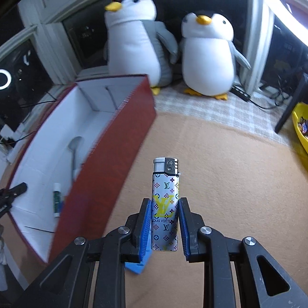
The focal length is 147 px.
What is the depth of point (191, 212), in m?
0.098
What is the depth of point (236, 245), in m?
0.066
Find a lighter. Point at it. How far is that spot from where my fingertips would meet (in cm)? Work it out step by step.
Where the fingertips would meet: at (165, 205), depth ≈ 12.9 cm
Lighter: at (165, 201), depth ≈ 11.4 cm
Ahead = object depth − fingertip depth = 11.4 − 12.9 = -1.5 cm
Right of the fingertips ≈ 0.0 cm
Down from the fingertips ≈ -0.7 cm
Distance = √(ahead² + right² + down²) = √((-1.5)² + 0.0² + (-0.7)²) = 1.7 cm
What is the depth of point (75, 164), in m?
0.264
